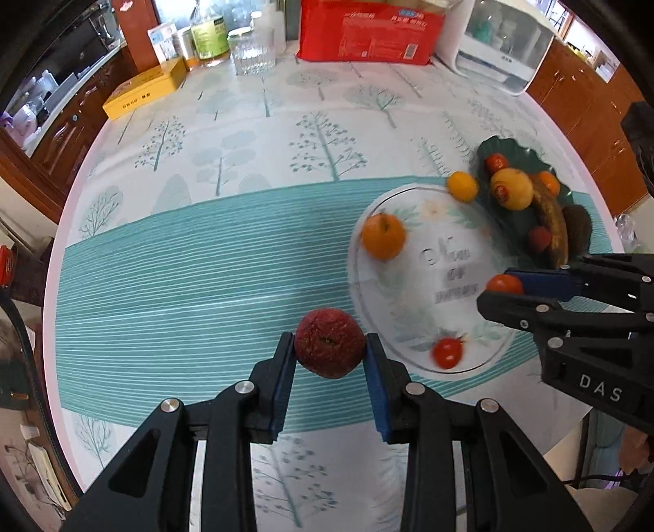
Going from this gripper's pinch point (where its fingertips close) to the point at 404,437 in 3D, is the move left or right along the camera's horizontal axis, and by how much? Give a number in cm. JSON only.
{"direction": "right", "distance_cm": 2.6}

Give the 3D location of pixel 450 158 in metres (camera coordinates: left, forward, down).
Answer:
(-0.164, 0.275, -0.156)

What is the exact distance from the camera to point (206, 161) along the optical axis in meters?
0.258

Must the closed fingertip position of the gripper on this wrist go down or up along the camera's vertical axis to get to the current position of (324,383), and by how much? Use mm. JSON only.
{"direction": "down", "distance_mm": 51}

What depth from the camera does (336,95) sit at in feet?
1.007

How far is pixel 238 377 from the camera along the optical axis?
189 millimetres

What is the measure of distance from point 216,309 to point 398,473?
0.721ft

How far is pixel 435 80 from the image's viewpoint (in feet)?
1.156

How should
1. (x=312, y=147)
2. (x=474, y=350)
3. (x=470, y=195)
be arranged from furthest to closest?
(x=312, y=147)
(x=470, y=195)
(x=474, y=350)

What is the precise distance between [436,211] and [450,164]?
0.088 m

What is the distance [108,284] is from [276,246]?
0.672ft

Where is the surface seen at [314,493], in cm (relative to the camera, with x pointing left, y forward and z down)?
(1.0, 15.8, 18.7)

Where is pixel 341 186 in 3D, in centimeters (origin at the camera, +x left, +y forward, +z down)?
(-1.7, 25.0, -9.4)

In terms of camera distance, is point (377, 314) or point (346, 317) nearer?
point (346, 317)

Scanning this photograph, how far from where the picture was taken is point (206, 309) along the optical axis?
0.674ft

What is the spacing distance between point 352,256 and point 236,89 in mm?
351

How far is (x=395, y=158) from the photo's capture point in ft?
0.876

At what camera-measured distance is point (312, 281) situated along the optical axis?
8.55 inches

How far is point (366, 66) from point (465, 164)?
0.282 metres

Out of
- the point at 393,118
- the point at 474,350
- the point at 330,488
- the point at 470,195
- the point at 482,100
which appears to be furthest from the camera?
the point at 482,100

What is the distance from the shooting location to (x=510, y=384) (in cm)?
19.0

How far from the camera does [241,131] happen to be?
276 mm

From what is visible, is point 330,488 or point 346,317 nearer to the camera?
point 346,317

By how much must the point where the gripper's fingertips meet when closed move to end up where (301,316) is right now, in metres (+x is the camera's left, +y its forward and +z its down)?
(0.020, 0.077, -0.002)

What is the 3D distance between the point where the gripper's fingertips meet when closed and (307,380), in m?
0.079

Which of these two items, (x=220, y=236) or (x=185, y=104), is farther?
(x=185, y=104)

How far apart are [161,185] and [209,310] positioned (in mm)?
178
